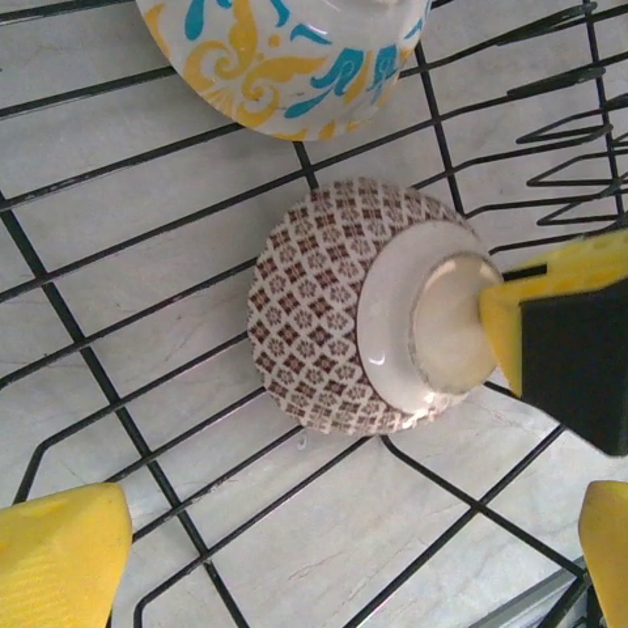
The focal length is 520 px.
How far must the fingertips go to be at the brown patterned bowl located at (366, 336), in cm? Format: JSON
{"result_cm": 8.9}
